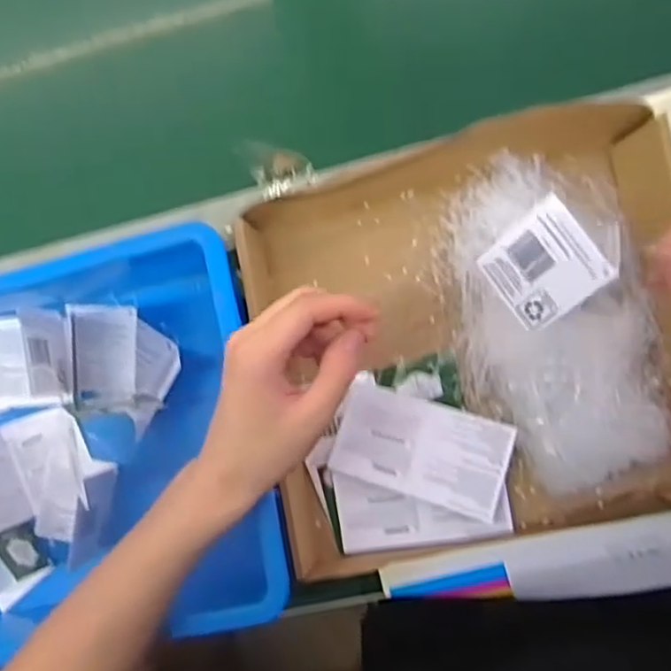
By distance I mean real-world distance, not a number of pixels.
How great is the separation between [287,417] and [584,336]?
231 mm

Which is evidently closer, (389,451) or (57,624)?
(57,624)

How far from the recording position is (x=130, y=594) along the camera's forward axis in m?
0.397

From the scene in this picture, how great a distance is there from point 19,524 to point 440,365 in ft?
1.191

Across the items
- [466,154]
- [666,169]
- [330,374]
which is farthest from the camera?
[466,154]

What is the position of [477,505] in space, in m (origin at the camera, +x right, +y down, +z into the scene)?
(0.101, 0.121, 0.472)

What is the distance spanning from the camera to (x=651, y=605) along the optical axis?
0.597 meters

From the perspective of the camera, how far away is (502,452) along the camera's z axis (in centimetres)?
47.8

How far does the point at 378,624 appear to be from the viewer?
648mm

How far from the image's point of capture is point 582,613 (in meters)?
0.631

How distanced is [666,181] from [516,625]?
43.3cm

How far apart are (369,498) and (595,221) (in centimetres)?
26.2

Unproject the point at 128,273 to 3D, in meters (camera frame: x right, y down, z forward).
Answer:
(-0.172, -0.052, 0.553)

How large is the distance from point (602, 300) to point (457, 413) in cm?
13.3

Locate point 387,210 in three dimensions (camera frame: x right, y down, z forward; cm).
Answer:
(4.1, -9.9, 52.4)

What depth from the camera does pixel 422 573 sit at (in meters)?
0.510

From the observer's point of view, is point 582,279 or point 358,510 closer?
point 582,279

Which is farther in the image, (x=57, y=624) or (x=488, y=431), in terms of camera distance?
(x=488, y=431)

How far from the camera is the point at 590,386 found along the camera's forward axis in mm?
453

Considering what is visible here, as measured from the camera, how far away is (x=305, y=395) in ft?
1.226

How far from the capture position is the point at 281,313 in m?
0.369

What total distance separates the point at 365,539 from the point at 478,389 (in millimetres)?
142

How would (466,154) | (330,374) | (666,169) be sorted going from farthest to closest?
(466,154) → (666,169) → (330,374)
